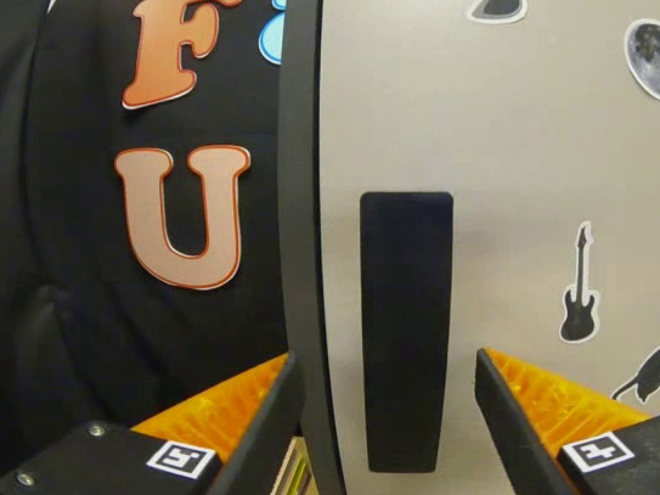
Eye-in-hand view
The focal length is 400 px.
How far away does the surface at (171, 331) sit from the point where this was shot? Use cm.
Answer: 85.0 centimetres
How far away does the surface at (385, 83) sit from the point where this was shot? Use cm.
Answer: 13.9 centimetres
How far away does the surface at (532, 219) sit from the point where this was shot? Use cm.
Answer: 14.2 centimetres
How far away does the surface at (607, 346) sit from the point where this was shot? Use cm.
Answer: 14.7 centimetres
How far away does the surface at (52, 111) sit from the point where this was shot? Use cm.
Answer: 77.0 centimetres
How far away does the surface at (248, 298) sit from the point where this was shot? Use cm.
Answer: 77.6 centimetres
